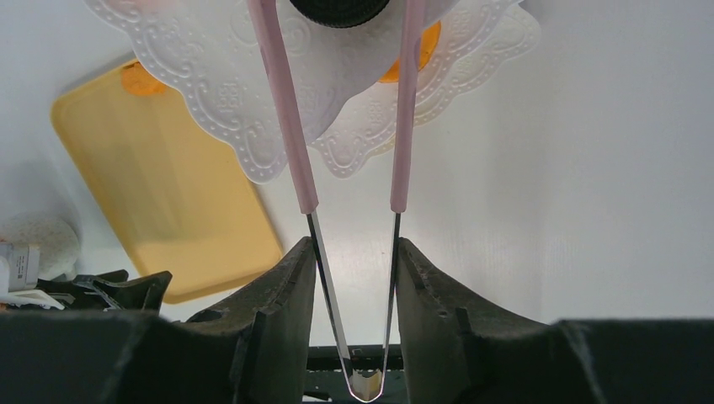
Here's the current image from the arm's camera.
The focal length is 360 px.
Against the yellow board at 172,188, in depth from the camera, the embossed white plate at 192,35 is closer.
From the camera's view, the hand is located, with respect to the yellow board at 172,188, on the right.
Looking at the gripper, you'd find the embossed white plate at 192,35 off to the left in this shot.
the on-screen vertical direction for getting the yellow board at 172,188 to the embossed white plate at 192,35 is up
